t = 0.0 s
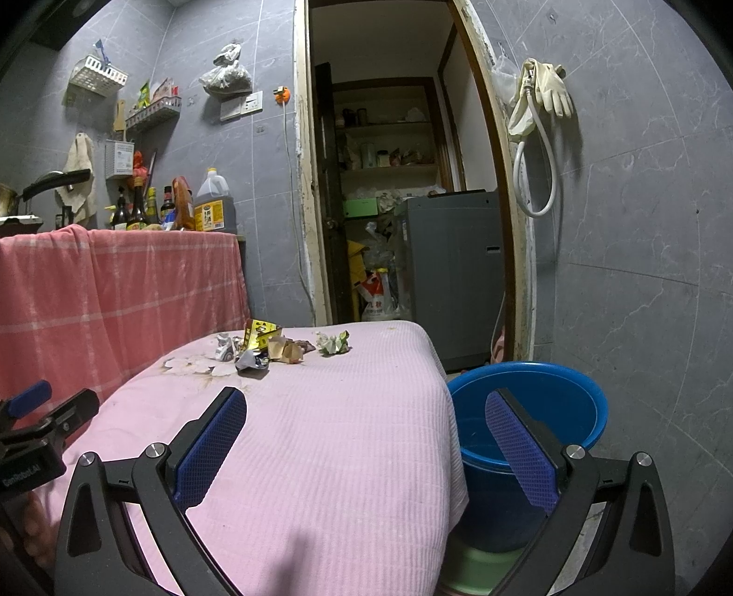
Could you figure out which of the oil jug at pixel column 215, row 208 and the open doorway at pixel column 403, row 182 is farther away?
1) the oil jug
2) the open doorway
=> 2
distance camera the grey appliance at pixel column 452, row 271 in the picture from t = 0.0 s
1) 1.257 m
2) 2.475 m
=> 1
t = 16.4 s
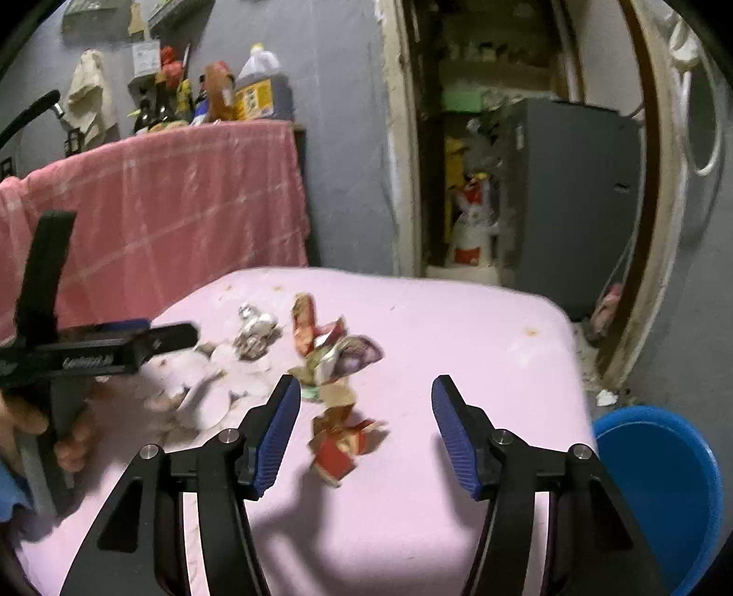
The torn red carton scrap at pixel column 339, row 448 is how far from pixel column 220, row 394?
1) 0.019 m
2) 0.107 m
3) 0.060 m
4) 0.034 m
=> 2
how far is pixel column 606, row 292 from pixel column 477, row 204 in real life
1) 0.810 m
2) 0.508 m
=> 1
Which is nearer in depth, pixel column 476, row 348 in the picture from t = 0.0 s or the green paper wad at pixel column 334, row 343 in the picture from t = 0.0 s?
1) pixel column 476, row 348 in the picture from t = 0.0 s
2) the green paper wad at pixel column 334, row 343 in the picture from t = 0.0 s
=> 2
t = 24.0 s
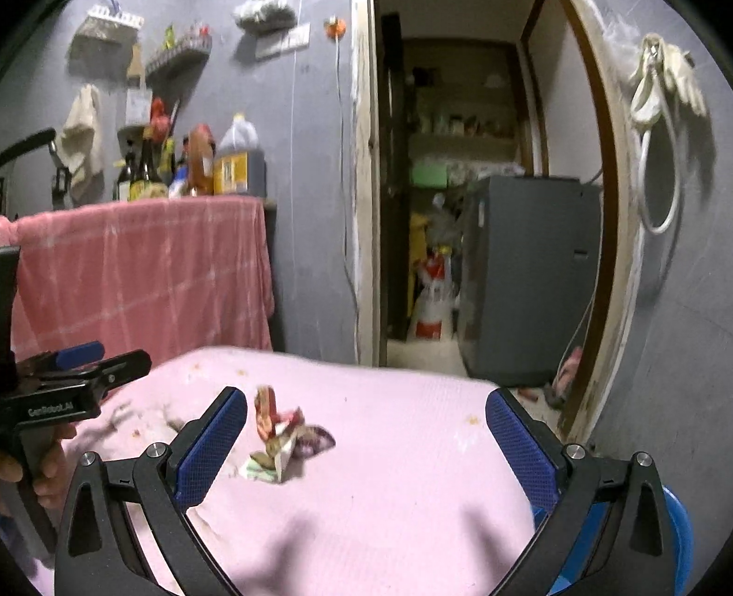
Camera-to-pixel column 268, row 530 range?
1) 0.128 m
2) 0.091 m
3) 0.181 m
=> 1
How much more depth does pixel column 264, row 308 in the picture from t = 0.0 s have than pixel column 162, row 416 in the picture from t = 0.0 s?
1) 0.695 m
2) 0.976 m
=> 1
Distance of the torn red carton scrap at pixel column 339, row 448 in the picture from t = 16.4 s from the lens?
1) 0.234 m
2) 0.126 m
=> 2
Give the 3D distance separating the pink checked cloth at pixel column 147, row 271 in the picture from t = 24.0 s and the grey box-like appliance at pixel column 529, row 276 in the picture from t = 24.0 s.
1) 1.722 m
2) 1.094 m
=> 2
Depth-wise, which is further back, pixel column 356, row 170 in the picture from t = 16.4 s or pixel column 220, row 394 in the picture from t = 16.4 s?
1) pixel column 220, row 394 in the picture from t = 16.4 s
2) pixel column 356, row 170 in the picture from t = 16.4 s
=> 2
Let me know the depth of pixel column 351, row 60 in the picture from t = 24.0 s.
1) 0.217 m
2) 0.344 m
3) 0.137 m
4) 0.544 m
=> 4
